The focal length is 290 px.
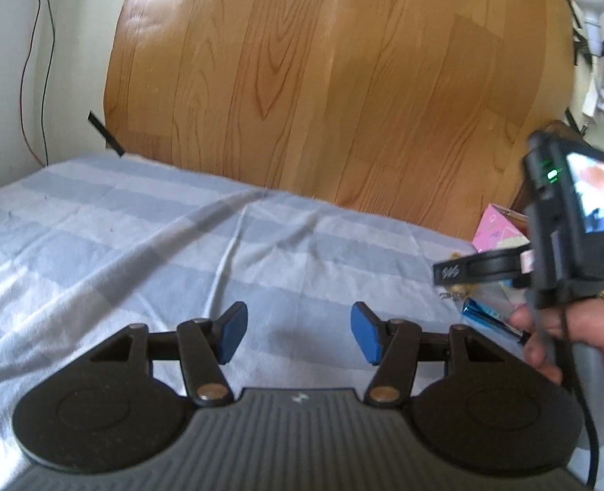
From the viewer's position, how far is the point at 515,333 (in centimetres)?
21.1

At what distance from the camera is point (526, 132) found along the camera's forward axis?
343mm

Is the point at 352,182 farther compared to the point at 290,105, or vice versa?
the point at 352,182

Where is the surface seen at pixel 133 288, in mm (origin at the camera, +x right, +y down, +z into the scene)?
(-118, 31, 179)

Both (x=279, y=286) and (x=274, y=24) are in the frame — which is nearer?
(x=279, y=286)

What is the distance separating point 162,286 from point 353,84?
1.071ft

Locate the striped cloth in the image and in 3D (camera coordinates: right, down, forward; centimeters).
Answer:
(156, 239), at (-12.2, -0.5, 22.4)

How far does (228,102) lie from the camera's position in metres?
0.36

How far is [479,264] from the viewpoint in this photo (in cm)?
17.9

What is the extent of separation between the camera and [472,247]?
40.7 cm

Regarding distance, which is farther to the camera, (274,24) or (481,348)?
(274,24)

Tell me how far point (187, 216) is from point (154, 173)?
0.539 feet

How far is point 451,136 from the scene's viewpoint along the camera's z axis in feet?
1.20

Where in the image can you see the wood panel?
[324, 98]

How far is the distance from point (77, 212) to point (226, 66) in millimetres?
263

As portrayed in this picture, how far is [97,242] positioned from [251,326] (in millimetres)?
159

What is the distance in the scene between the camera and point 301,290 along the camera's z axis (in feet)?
0.73

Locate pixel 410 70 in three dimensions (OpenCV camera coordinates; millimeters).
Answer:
(144, -231, 317)

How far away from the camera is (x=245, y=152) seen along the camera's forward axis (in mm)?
397
